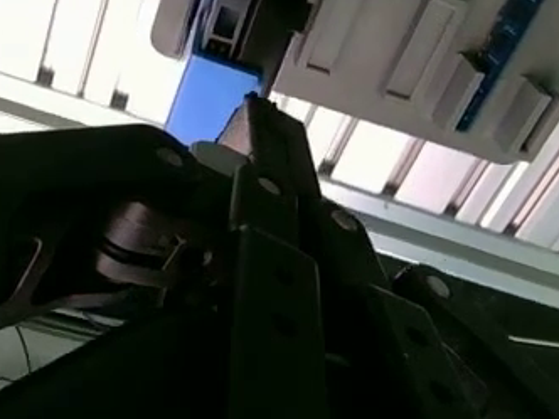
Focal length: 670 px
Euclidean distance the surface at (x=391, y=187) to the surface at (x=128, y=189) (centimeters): 29.4
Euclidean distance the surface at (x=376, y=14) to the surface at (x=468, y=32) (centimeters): 4.7
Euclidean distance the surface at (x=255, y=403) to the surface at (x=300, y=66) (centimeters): 26.5
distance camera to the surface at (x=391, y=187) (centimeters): 38.3
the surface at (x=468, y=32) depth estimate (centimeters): 32.7
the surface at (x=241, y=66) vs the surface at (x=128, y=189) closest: surface at (x=128, y=189)
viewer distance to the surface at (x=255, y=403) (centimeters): 7.0
